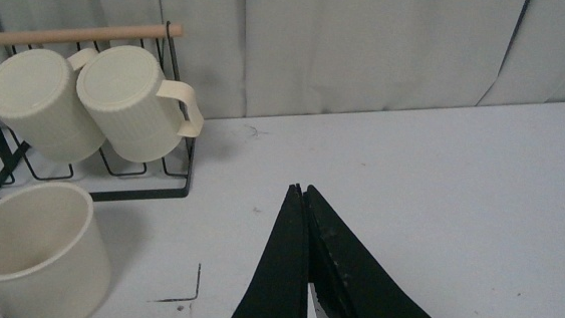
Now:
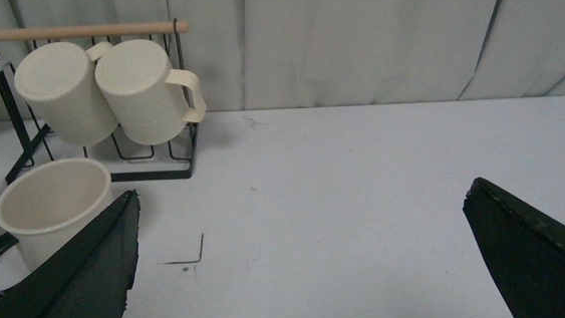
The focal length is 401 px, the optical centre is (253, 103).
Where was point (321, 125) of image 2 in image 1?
[330, 135]
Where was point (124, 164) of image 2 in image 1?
[115, 180]
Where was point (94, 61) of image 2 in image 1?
[76, 71]
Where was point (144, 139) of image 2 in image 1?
[134, 157]
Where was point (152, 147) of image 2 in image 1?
[144, 164]
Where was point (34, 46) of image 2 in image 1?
[13, 52]
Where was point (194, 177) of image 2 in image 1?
[190, 195]
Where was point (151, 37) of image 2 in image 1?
[142, 42]
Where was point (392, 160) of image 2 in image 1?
[409, 175]
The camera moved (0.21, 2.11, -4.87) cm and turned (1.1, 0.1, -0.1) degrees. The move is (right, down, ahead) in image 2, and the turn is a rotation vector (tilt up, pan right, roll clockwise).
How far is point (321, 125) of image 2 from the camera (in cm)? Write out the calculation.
Match in image 1: (330, 135)
Lens distortion: small
Corrected for the turn = (330, 135) rotated by (-1.1, -0.1, 0.1) degrees = (329, 143)
Parallax in y = 143 - 125 = 18 px
Pixels from centre = 143 - 103 = 40 px
Depth = (focal length * move down - pixels from centre * move ahead) / parallax = (401 * 2.11 - 40 * (-4.87)) / 18 = (846.11 - (-194.8)) / 18 = 1040.91 / 18 = 57.8 cm
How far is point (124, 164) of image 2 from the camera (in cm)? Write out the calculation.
Match in image 1: (115, 180)
Lens distortion: small
Corrected for the turn = (115, 180) rotated by (-1.1, -0.1, 0.1) degrees = (114, 188)
Parallax in y = 188 - 164 = 24 px
Pixels from centre = 188 - 103 = 85 px
Depth = (focal length * move down - pixels from centre * move ahead) / parallax = (401 * 2.11 - 85 * (-4.87)) / 24 = (846.11 - (-413.95)) / 24 = 1260.06 / 24 = 52.5 cm
